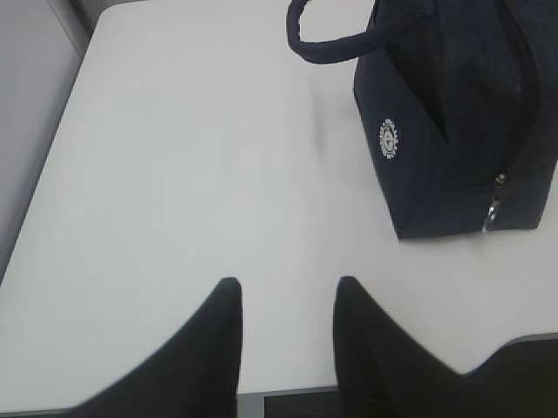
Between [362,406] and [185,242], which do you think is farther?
[185,242]

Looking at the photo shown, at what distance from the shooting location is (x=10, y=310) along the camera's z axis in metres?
0.41

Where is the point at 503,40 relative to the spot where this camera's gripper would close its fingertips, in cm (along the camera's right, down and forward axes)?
(13.5, -13.0, 14.6)

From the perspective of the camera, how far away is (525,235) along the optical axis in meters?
0.38

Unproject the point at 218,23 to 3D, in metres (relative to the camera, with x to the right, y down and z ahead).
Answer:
(-0.091, -0.256, 0.644)

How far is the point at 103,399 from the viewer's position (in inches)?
2.62

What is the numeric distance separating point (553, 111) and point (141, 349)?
0.36 meters

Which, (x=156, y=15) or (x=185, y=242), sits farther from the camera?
(x=156, y=15)

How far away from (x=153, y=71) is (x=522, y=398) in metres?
0.55

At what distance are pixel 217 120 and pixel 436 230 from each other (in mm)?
285

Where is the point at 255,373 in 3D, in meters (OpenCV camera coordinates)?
(-0.018, 0.142, 0.343)

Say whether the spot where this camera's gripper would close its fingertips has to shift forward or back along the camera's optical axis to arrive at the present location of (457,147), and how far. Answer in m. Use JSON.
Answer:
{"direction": "forward", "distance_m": 0.172}

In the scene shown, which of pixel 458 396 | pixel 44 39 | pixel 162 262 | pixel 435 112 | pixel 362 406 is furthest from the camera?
pixel 44 39

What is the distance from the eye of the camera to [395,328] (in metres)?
0.09

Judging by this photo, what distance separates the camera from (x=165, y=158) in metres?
0.50

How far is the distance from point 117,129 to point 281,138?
0.697 feet

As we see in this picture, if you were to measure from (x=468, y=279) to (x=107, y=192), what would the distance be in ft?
1.23

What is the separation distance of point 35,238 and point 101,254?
0.280 feet

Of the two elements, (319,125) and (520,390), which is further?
(319,125)

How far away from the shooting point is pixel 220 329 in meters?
0.09

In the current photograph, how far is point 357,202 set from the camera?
421 millimetres

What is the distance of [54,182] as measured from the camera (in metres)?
0.50

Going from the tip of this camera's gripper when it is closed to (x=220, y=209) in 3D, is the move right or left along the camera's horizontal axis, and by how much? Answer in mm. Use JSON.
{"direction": "left", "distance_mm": 64}

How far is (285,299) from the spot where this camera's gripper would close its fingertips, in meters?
0.26

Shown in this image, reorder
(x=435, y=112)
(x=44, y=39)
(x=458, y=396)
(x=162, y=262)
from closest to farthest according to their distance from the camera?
(x=458, y=396) < (x=435, y=112) < (x=162, y=262) < (x=44, y=39)

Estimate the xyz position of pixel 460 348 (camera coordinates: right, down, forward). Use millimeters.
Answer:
(139, 118, 331)

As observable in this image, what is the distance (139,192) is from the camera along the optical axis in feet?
1.55
